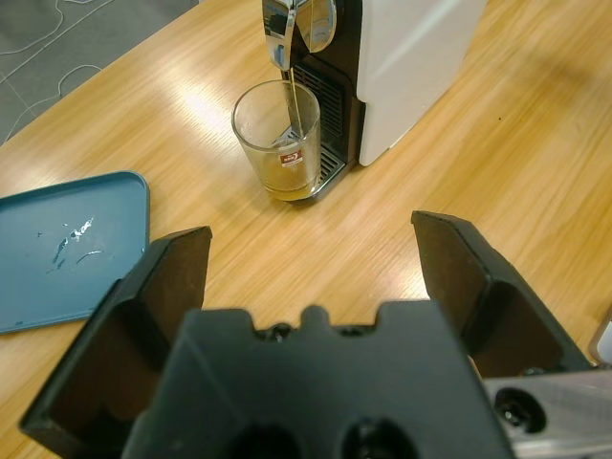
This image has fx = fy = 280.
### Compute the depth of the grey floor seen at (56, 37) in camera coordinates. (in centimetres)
Maybe 170.2 cm.

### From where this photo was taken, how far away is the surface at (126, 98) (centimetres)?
The camera is 39.8 cm from the surface at (126, 98).

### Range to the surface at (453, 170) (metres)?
0.322 m or so.

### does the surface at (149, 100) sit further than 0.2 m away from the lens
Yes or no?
Yes.

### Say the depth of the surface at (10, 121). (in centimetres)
About 146.9 cm.

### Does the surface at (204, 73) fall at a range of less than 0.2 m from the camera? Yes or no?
No.

